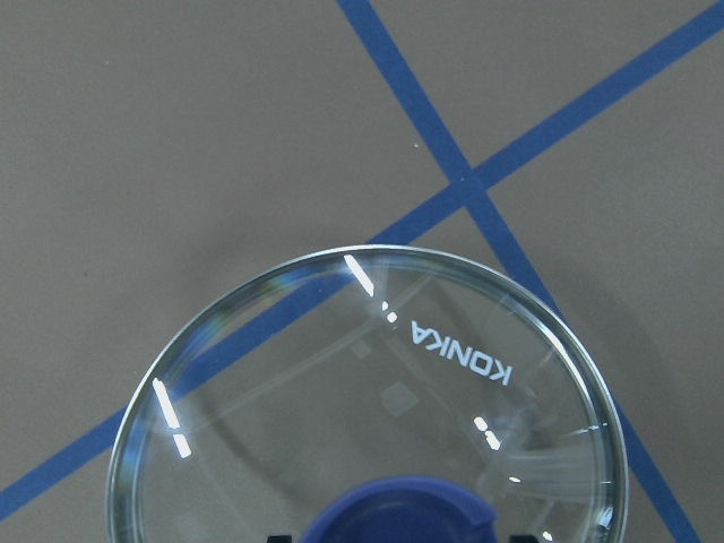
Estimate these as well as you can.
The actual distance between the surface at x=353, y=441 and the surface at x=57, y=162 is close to 6.0 inches.
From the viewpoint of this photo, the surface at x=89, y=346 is 8.1 inches away.
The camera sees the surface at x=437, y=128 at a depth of 7.9 inches.
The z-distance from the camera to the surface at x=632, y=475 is 8.8 inches.
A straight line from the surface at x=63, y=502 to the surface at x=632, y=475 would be 9.4 inches long.
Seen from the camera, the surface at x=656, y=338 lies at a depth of 8.7 inches.
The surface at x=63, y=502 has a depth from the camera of 8.4 inches.
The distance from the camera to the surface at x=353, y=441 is 8.0 inches.
